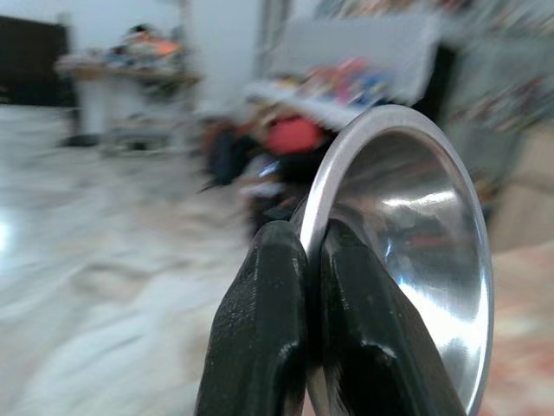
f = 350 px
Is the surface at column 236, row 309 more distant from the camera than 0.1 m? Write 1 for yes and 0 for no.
0
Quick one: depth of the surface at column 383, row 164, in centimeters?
14.1
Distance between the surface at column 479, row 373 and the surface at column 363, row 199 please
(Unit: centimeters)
9.2
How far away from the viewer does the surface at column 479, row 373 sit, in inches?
6.0
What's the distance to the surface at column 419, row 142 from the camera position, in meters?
0.135
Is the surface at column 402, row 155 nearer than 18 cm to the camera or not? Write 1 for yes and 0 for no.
1
